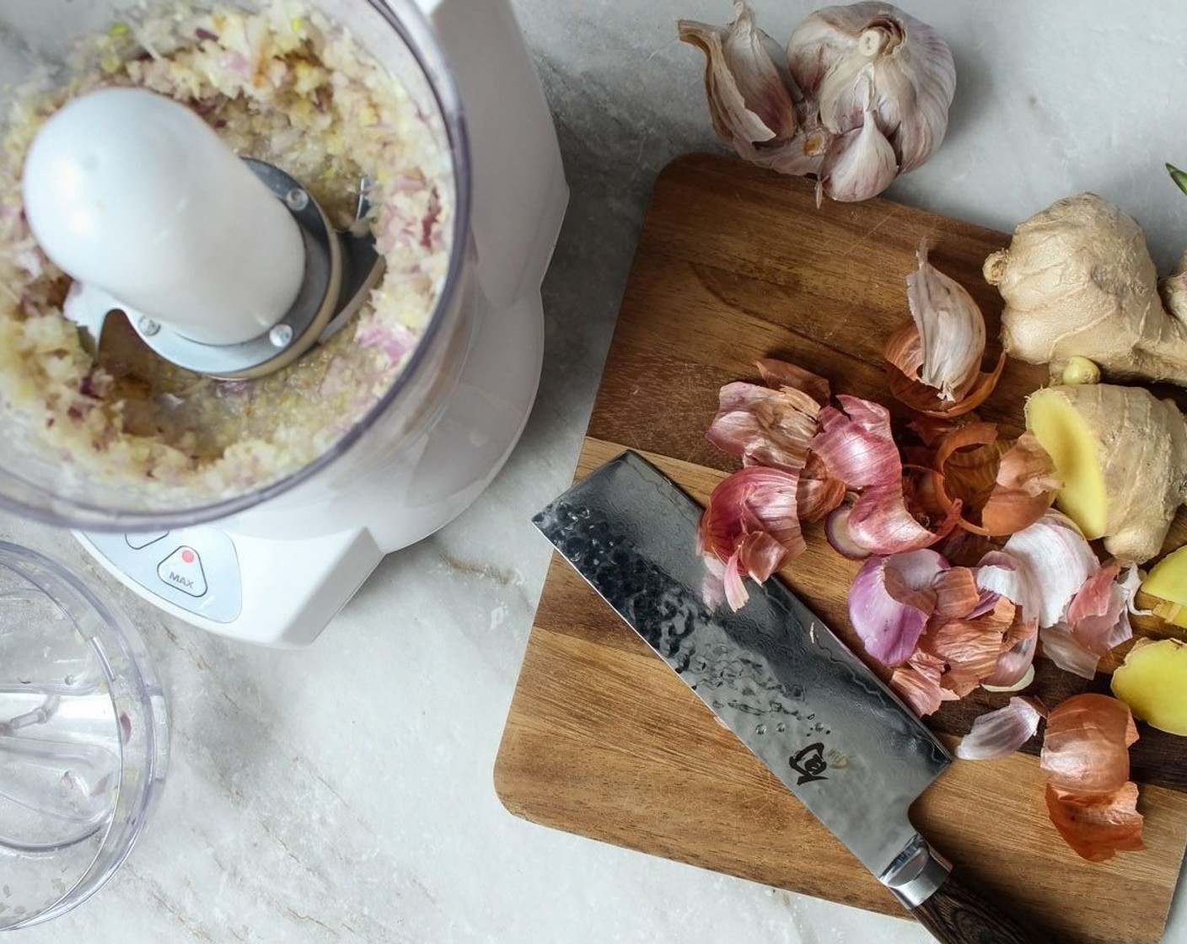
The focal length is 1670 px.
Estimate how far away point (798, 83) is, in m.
0.57
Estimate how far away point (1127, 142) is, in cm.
59.1
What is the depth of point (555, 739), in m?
0.58
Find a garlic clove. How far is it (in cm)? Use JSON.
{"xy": [946, 330], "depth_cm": 55.3}
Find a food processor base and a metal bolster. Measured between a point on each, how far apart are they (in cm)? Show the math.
Food processor base: pixel (374, 508), depth ≈ 51.9 cm
Metal bolster: pixel (915, 873), depth ≈ 56.2 cm
Offset across the image ≈ 21.6 cm
Depth offset = 56.2 − 51.9 = 4.3 cm
Straight-line distance = √(offset across the image² + depth offset²) = √(21.6² + 4.3²) = 22.0 cm
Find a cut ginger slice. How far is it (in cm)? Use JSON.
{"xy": [1071, 459], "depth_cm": 56.0}
